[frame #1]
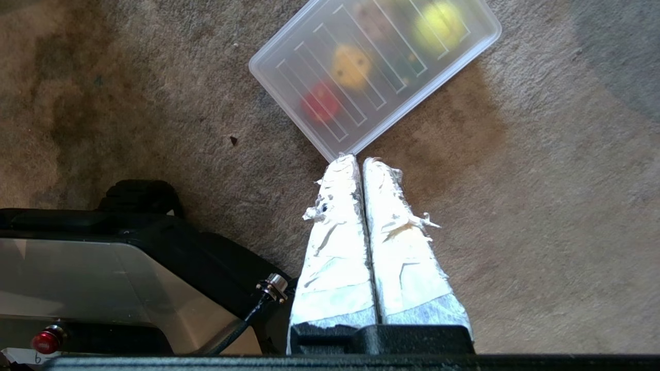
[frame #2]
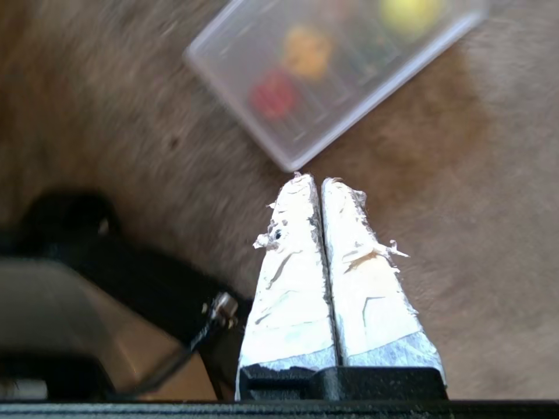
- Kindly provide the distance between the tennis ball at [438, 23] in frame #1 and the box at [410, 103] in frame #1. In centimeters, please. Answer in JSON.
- {"value_cm": 10.6}
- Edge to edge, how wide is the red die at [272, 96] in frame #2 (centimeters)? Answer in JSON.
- {"value_cm": 5.2}
